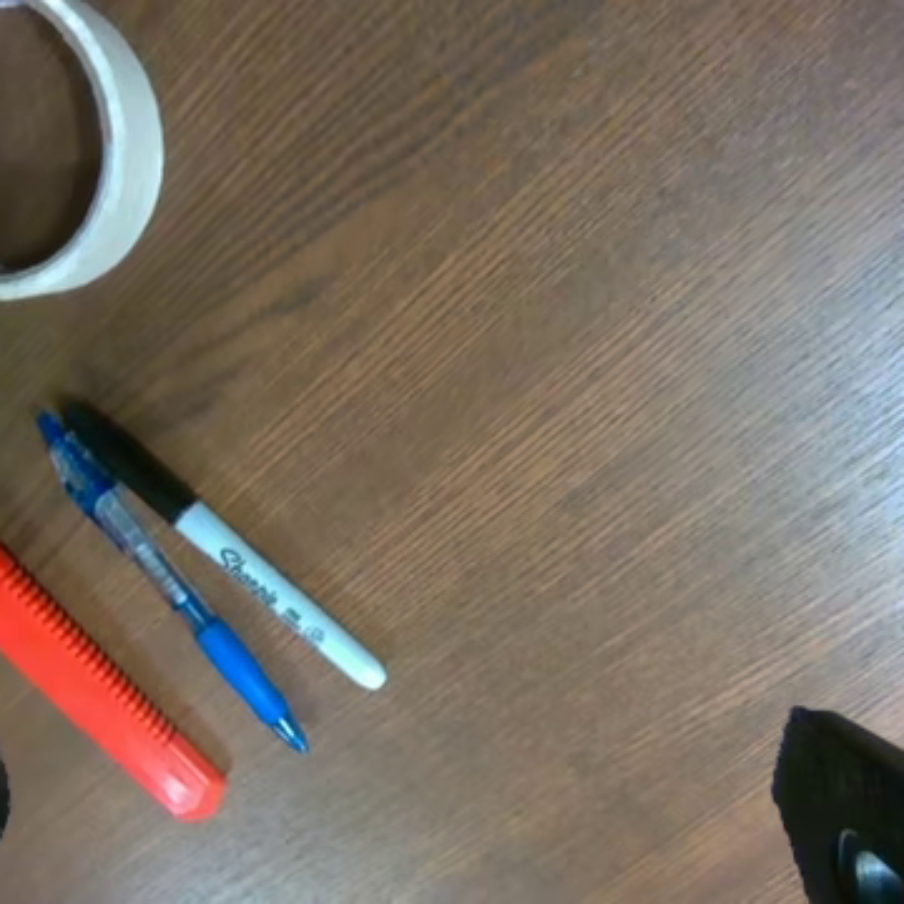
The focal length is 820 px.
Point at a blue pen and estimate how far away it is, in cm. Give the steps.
Position in the image: (89, 485)
Endpoints: (38, 425), (308, 743)
Size in the image = sqrt((308 - 38)^2 + (743 - 425)^2) = 417 px
Physical size: about 14.2 cm
Distance = focal length * physical size / size in the image = 820 * 14.2 / 417 = 27.9 cm
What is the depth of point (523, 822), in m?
0.288
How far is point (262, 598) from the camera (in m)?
0.269
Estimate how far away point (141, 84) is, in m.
0.234
